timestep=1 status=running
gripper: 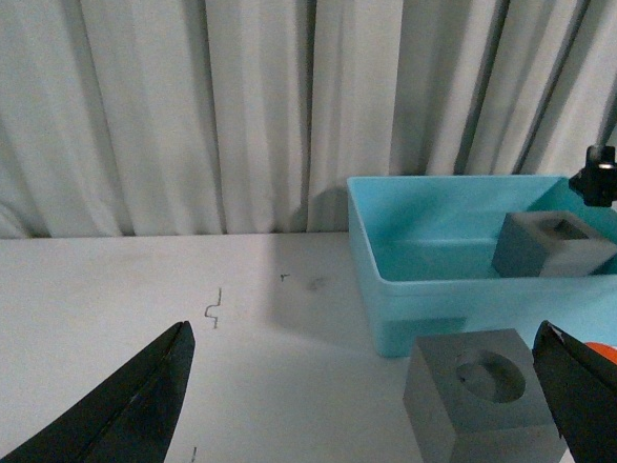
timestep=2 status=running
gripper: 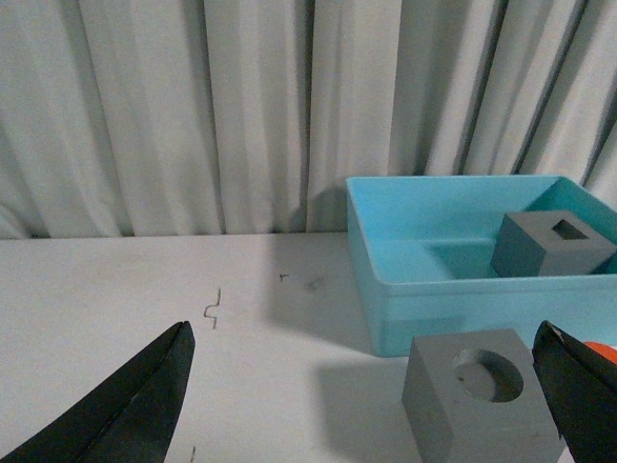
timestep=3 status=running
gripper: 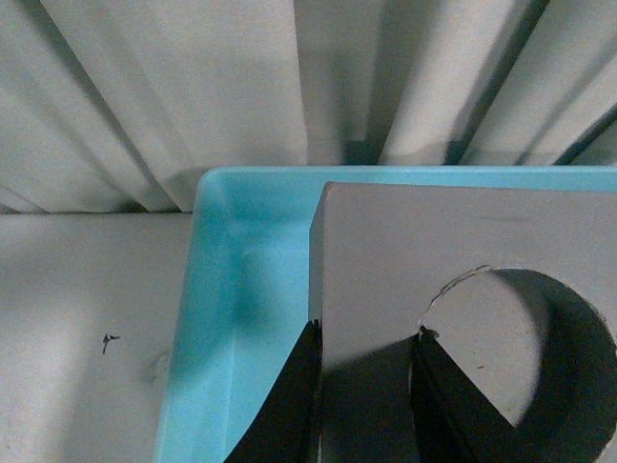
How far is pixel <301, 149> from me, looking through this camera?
279 mm.
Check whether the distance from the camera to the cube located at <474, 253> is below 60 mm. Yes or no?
No.
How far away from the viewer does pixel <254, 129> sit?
254 mm.
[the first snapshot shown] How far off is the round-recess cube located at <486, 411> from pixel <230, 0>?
451 mm.
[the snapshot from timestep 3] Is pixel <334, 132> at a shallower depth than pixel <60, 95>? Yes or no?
No.
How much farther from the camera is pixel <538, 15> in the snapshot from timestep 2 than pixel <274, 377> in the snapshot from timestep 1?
73 mm.
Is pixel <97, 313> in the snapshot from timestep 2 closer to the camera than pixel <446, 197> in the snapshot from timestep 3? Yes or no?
No.
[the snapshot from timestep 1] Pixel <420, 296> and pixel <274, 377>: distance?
161 mm.
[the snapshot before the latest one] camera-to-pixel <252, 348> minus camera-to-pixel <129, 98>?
-69 mm.
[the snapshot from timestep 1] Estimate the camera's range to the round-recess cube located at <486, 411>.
275 mm.
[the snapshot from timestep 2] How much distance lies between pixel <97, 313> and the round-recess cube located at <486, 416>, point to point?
424 mm.
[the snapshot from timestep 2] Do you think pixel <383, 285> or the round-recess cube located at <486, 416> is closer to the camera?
The round-recess cube located at <486, 416>.
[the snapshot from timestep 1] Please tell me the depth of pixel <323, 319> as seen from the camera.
475 mm.
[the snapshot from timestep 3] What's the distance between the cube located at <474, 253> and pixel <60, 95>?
235 mm.
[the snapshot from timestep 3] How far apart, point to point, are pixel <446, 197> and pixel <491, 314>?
33 mm.
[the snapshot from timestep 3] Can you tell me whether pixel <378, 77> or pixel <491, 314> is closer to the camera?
Pixel <491, 314>.
